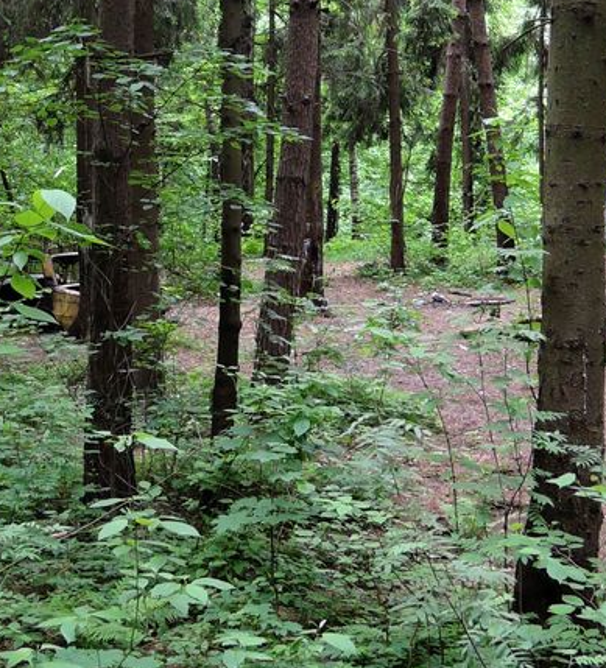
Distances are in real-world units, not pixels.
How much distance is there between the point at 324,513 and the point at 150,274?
13.7 feet

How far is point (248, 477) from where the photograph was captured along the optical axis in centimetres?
648

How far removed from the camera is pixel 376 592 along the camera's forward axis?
5.75 meters

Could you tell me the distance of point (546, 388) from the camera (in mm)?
4875

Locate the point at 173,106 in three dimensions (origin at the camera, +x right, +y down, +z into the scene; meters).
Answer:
(-1.14, -2.00, 8.17)

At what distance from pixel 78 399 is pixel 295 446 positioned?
107 inches

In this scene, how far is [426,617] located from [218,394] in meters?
3.85

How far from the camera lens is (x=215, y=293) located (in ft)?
27.2

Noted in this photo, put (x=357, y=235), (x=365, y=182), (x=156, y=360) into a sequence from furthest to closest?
(x=365, y=182) > (x=357, y=235) > (x=156, y=360)

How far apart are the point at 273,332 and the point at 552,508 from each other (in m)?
3.50

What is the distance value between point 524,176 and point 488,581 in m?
3.91

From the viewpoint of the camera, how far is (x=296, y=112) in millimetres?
8568

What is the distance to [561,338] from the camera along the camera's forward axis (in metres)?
4.83

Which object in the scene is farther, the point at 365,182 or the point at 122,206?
the point at 365,182

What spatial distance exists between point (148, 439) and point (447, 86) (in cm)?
1521

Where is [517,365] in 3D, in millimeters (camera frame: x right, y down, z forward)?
(1946, 285, 8614)

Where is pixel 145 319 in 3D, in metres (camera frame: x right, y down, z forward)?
(-1.29, -0.11, 7.55)

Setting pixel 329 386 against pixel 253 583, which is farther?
pixel 329 386

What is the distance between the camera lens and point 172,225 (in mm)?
8691

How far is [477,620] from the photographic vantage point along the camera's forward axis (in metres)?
4.21

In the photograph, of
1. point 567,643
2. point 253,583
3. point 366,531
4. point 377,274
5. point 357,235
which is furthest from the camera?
point 357,235

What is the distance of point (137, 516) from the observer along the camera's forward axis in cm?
287
